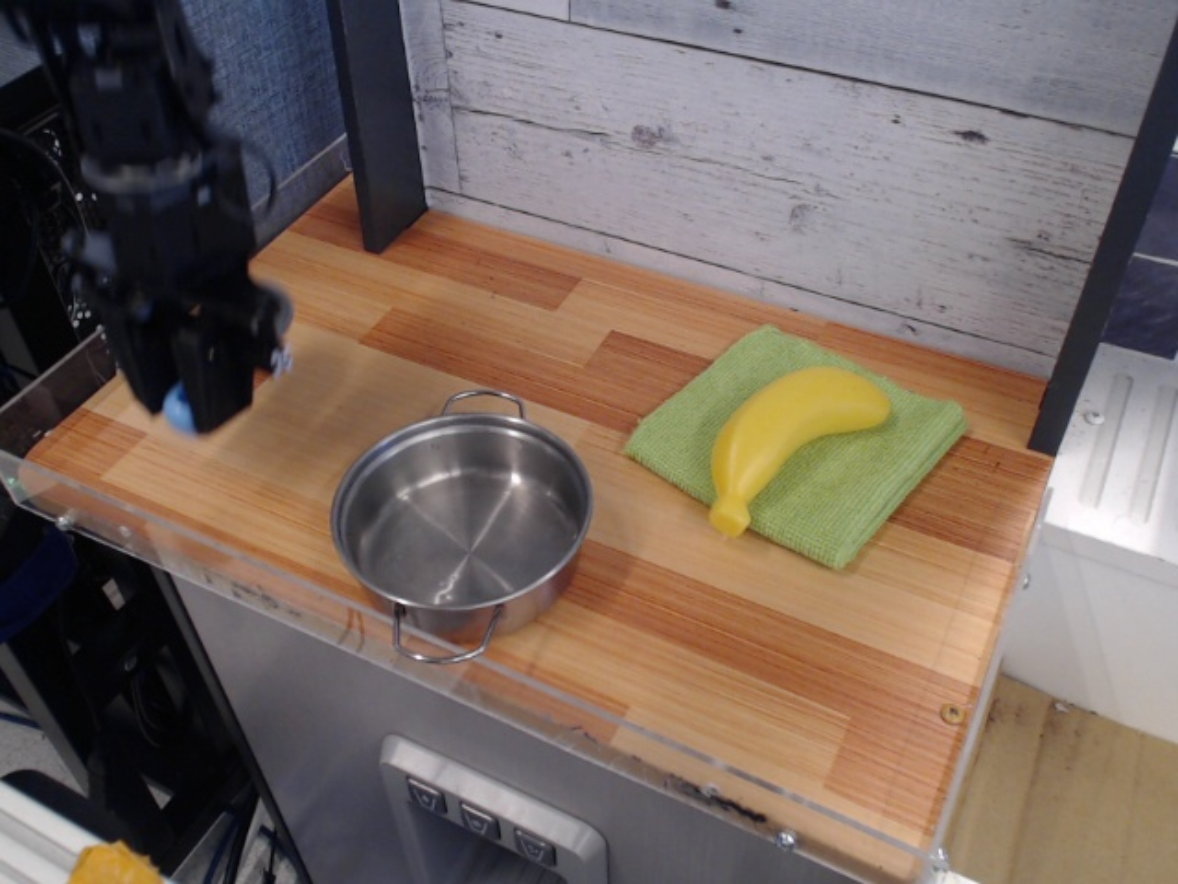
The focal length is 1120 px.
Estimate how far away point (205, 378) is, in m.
0.422
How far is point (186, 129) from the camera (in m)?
0.389
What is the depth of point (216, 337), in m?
0.416
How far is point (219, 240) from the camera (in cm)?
42.1
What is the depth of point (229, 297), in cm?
40.7
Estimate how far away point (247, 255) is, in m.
0.432
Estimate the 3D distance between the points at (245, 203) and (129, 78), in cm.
7.1
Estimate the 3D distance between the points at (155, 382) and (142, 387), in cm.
0.7
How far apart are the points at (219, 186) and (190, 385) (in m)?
0.076
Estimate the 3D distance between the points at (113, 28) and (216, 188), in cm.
7.5
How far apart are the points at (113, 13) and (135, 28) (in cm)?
1.6
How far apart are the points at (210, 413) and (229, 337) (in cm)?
3.5
